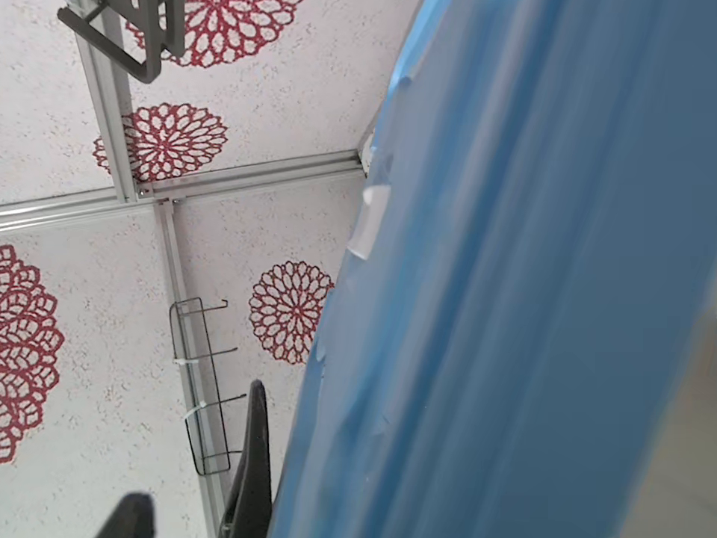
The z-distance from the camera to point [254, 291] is 84.9 centimetres.
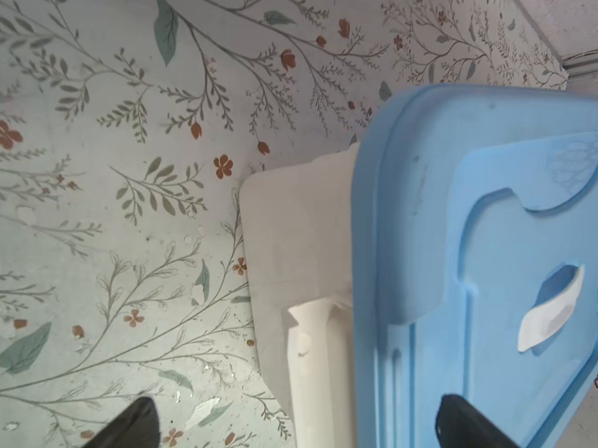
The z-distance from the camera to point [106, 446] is 7.1 centimetres.
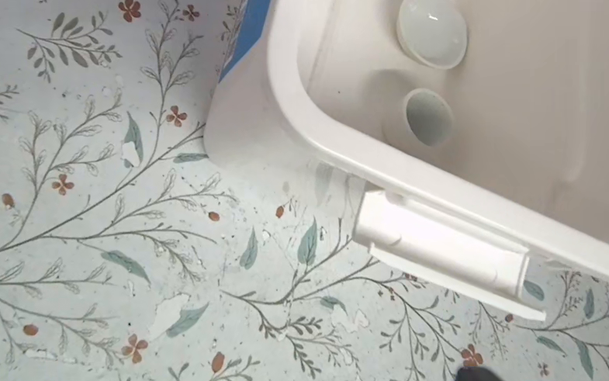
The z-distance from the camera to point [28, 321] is 29.6 centimetres.
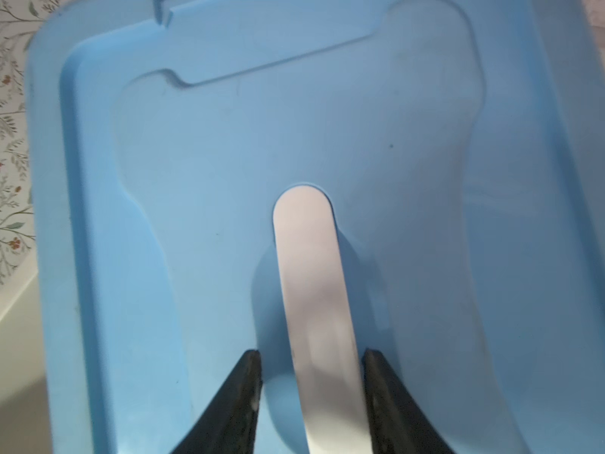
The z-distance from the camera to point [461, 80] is 9.6 centimetres.
